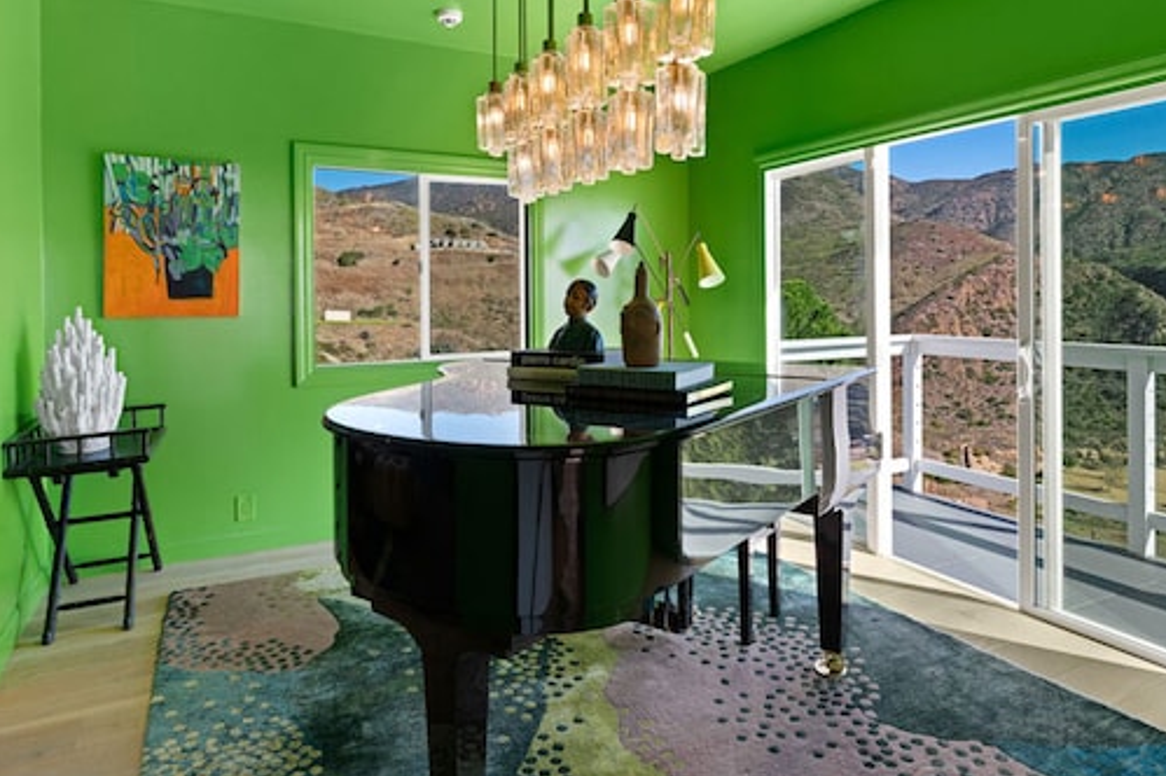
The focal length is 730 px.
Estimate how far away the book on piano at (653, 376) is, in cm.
191.7
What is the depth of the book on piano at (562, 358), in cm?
234.2
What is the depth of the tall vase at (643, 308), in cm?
199.6
